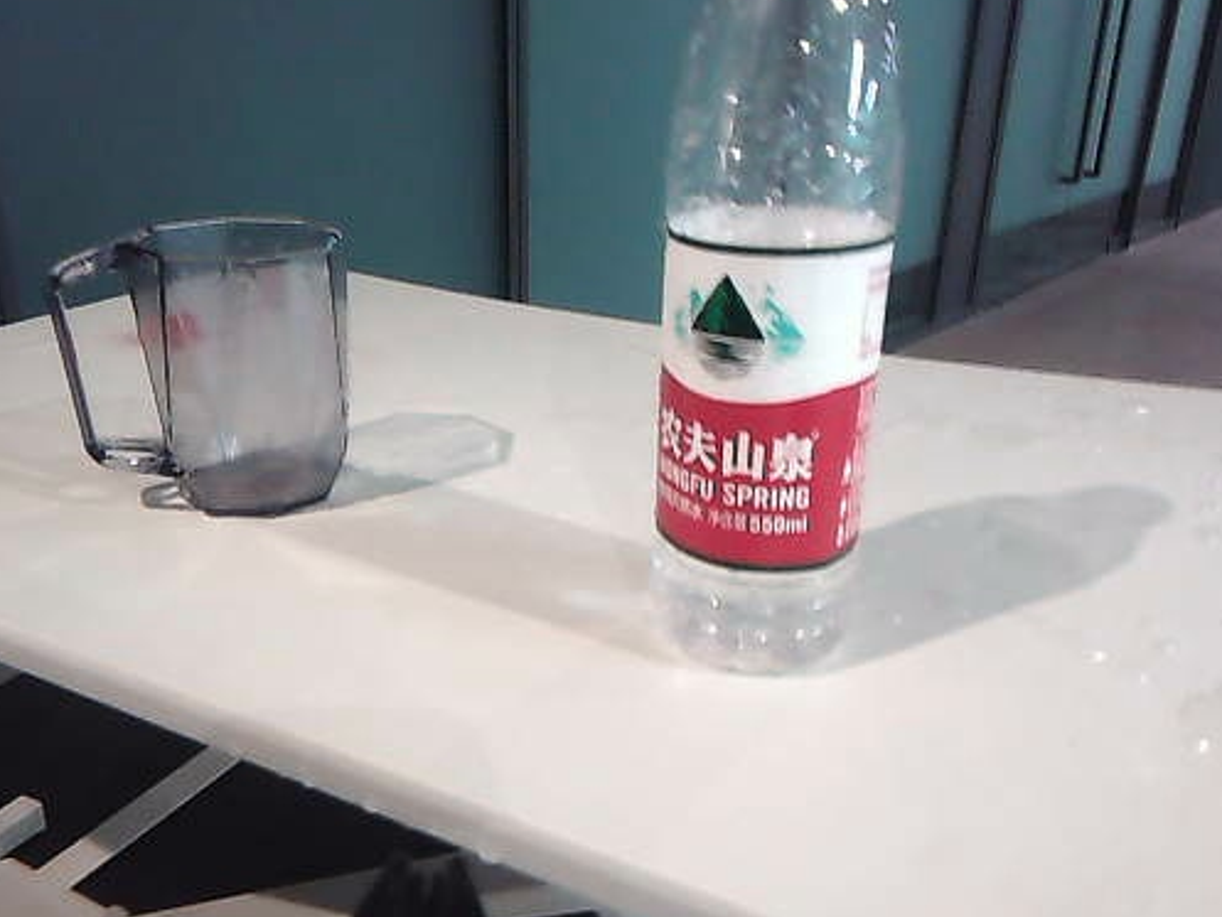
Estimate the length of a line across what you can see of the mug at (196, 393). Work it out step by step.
Real size ≈ 11.1 cm
Edge pixels: (196, 220), (196, 510)
Size in pixels = 510 - 220 = 290 px
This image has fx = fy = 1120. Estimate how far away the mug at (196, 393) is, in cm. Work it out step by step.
Depth = focal length · real size / size in pixels = 1120 · 11.1 / 290 = 42.9 cm
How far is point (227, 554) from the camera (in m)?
0.405
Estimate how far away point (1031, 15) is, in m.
3.370
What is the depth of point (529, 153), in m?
2.057
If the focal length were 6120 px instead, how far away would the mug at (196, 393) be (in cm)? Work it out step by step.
Depth = focal length · real size / size in pixels = 6120 · 11.1 / 290 = 234.2 cm
